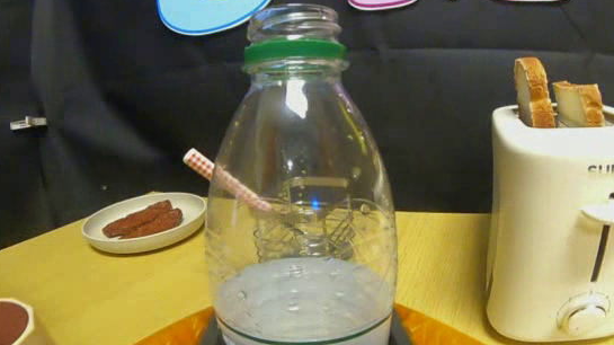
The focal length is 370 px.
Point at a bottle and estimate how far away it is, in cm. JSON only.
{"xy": [301, 238], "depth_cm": 9.8}
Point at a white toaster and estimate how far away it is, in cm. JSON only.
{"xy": [586, 178], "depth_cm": 14.6}
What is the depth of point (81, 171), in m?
0.889
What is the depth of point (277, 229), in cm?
9.8
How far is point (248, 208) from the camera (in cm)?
10.0
